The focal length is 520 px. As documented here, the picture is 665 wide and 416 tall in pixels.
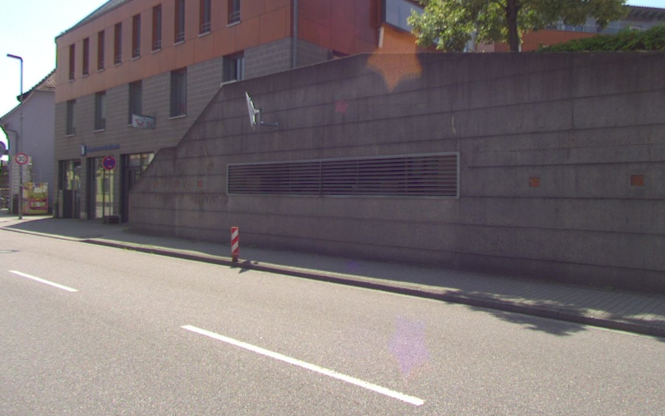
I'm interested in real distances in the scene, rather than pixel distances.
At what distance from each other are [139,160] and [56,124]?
767 cm

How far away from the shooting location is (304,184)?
526 inches

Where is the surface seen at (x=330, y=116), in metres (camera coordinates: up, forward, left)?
(1.97, 11.36, 0.03)

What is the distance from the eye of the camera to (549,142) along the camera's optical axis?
26.7ft

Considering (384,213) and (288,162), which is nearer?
(384,213)

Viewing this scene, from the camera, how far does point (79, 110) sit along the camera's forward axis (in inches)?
1019

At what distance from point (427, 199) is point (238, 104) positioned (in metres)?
6.34

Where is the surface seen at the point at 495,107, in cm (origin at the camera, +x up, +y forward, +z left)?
(168, 874, -279)

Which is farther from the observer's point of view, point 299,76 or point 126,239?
point 126,239

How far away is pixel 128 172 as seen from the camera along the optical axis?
2304 centimetres

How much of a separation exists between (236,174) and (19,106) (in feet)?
107

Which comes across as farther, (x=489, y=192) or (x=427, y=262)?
(x=427, y=262)

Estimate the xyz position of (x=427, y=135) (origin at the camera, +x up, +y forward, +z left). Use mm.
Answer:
(1343, 9686, -1797)

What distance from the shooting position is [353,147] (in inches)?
431

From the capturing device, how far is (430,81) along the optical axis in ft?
31.4

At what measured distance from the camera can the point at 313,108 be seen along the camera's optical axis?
11743 millimetres

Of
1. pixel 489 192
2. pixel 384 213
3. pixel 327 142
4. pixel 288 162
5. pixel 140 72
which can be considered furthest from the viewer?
pixel 140 72

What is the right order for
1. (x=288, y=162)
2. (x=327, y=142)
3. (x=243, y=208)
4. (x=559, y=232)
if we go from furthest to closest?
1. (x=243, y=208)
2. (x=288, y=162)
3. (x=327, y=142)
4. (x=559, y=232)

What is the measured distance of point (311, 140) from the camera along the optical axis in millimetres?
11806

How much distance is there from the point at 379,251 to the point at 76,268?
19.3ft

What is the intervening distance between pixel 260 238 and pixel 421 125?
5304mm

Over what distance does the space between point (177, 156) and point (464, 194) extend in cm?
972

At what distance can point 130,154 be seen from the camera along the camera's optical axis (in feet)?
72.7
